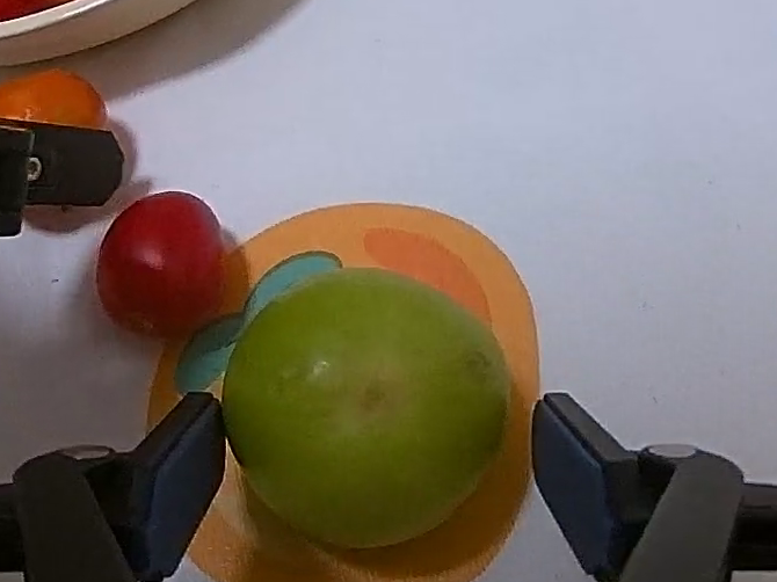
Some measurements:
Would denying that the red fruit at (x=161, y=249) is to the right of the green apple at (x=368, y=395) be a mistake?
no
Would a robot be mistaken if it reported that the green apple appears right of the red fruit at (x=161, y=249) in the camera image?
no
